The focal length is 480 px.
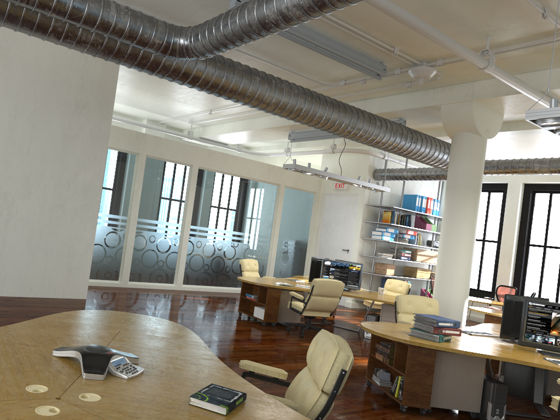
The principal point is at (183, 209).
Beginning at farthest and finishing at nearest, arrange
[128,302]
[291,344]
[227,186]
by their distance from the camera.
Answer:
[227,186] → [128,302] → [291,344]

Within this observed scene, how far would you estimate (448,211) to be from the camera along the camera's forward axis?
8027 mm

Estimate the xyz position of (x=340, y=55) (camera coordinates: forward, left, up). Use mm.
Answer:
(6854, -2231, 2183)

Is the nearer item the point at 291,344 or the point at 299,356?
the point at 299,356

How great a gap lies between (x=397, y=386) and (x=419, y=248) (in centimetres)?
1053

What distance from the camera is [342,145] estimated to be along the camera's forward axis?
516 inches

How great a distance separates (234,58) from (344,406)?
5609 mm

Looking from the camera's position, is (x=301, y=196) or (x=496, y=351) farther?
(x=301, y=196)

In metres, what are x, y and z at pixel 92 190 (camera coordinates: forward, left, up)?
(8.73, 1.64, 0.35)

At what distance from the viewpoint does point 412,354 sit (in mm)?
4866

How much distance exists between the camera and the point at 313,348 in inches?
126

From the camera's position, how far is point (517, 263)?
1314 cm

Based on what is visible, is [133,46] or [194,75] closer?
[133,46]

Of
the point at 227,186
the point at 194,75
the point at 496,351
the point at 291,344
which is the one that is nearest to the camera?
the point at 496,351

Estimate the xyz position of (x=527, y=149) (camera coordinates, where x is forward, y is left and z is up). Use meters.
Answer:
(11.45, -8.13, 1.43)

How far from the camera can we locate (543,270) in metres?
12.7

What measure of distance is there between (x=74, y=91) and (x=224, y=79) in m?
3.35

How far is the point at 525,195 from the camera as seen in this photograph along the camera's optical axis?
43.2 feet

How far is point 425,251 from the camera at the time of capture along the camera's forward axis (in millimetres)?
13423

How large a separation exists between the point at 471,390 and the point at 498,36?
4276 mm

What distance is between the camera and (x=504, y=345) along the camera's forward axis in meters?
5.34

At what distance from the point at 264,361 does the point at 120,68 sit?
621 centimetres

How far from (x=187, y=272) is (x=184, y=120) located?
169 inches
